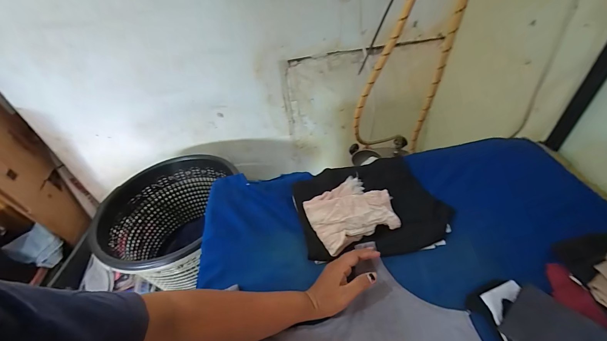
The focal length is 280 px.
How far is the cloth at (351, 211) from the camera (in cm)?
56.2
